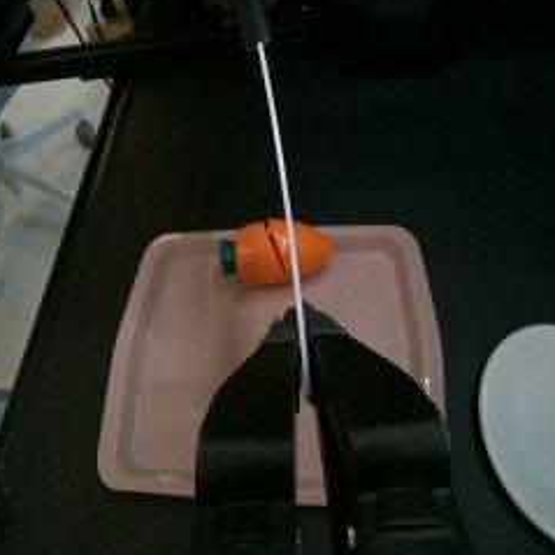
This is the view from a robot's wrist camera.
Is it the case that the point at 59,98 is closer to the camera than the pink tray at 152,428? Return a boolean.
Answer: False
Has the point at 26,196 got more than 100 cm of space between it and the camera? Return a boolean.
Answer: True
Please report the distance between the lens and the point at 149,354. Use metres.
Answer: 0.287 m.
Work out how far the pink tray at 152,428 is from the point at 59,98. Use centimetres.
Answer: 184.8 cm.
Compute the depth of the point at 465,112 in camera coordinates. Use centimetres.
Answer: 36.5 cm.
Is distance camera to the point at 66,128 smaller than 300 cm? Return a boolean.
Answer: True
